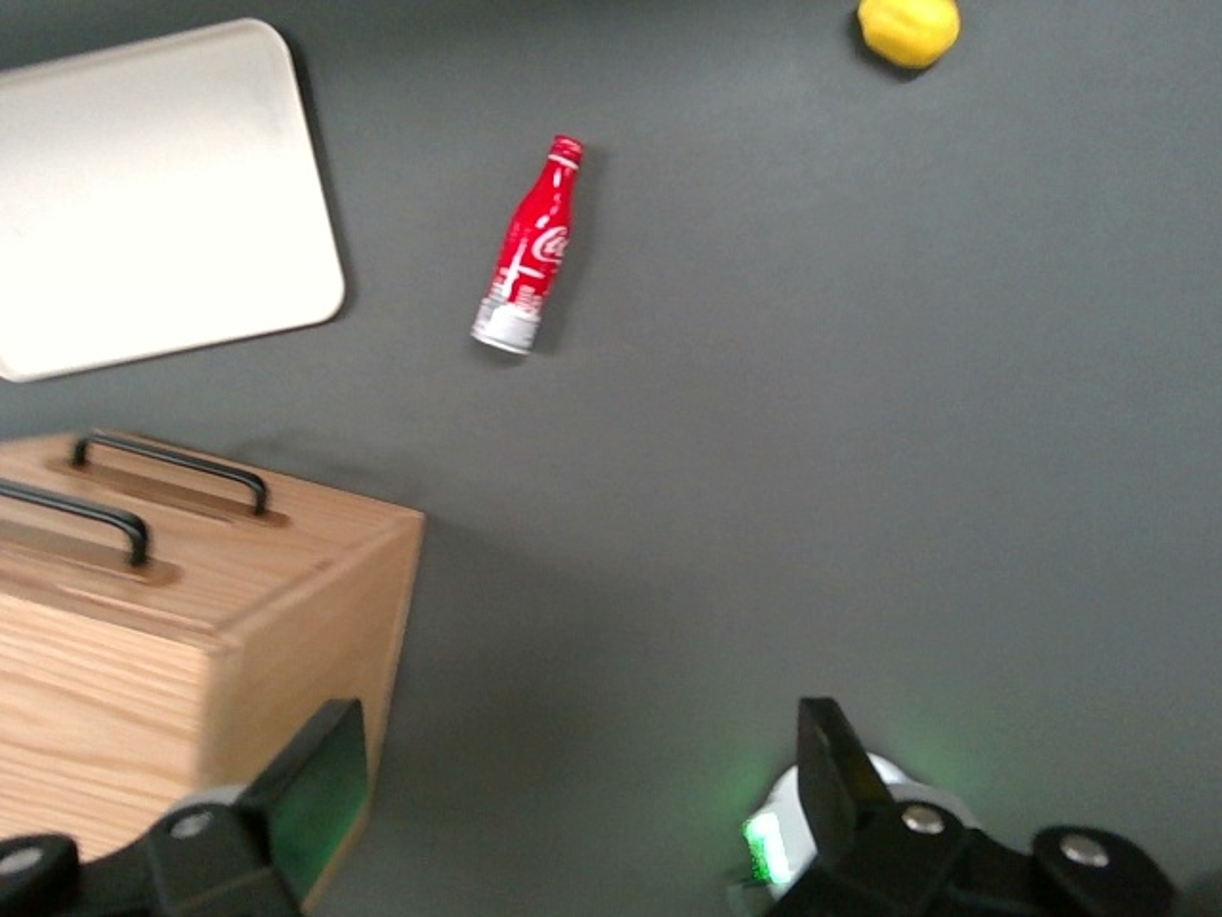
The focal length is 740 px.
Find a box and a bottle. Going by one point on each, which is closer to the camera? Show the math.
Box: pixel (159, 677), depth ~ 38.8 cm
Bottle: pixel (537, 237), depth ~ 62.1 cm
Depths: 38.8 < 62.1
Closer to the camera: box
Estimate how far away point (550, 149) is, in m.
0.661
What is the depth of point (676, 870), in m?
0.767
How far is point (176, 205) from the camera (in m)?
0.684
